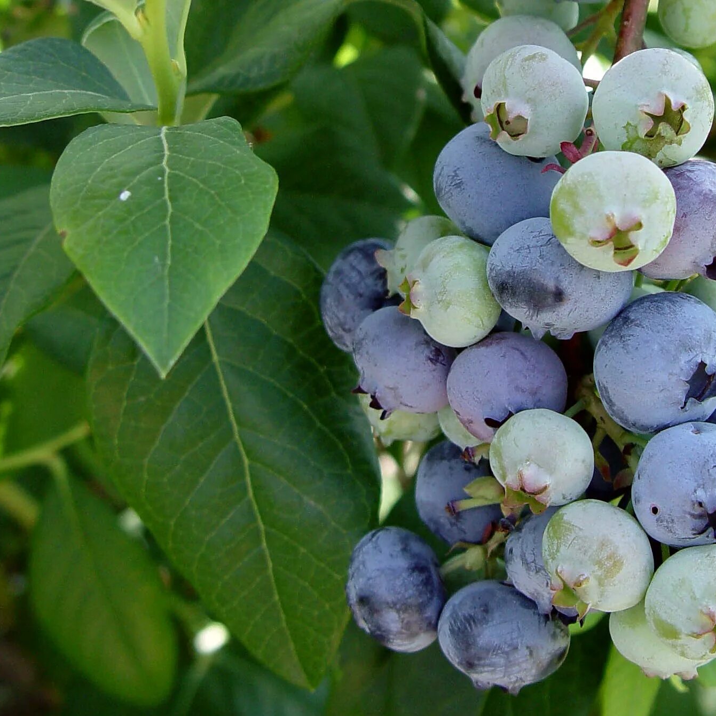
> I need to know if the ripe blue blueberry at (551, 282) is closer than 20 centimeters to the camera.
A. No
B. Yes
B
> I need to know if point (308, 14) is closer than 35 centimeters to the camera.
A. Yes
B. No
A
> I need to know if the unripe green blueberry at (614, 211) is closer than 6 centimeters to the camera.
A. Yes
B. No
B
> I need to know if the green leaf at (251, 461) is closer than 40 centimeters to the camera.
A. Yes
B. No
A
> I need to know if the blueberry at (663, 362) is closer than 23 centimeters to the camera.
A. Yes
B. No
A
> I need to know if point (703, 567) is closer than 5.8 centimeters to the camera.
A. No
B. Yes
A
